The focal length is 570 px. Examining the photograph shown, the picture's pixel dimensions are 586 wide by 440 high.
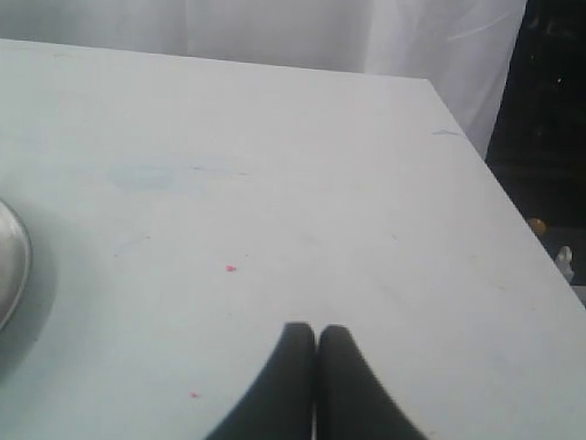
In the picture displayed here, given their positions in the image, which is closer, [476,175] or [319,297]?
[319,297]

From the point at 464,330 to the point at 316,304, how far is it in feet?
0.33

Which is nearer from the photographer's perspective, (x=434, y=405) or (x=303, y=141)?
(x=434, y=405)

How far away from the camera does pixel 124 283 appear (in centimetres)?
38.7

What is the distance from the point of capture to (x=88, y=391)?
0.32 meters

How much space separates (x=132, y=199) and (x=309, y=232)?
0.14m

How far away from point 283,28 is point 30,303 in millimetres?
506

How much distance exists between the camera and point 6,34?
716 millimetres

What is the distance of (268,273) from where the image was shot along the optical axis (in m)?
0.41

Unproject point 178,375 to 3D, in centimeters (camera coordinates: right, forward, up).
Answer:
(-6.5, 33.1, -8.8)

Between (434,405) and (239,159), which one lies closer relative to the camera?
(434,405)

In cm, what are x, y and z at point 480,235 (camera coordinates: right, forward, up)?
(15.6, 47.1, -1.3)

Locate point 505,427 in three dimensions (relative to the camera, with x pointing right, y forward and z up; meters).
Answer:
(0.119, 0.319, -0.116)

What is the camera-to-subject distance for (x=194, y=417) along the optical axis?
0.31 m

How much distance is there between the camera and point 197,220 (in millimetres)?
452

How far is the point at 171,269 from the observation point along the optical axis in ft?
1.32

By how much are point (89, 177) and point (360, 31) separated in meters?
0.43

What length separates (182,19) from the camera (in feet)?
2.38

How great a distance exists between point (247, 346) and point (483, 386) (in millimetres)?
144

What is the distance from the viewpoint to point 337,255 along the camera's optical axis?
0.43 meters

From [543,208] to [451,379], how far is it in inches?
62.97
